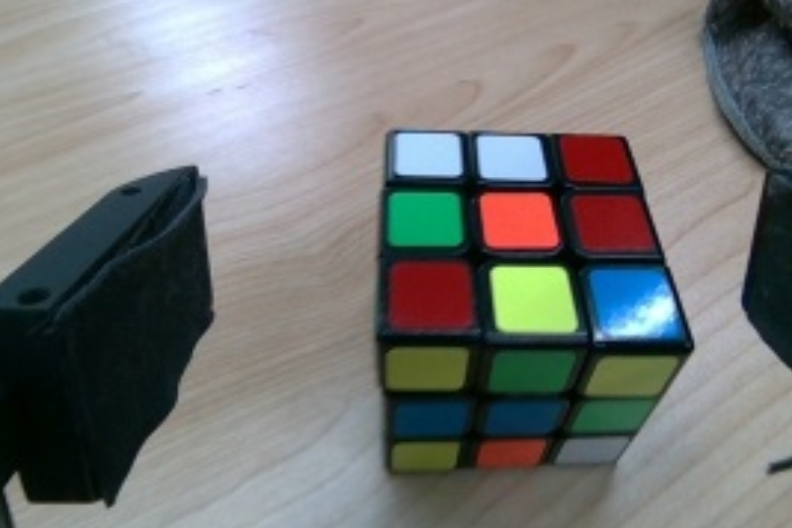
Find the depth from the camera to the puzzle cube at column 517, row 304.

Approx. 12 cm.

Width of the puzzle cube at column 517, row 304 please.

Approx. 5 cm.

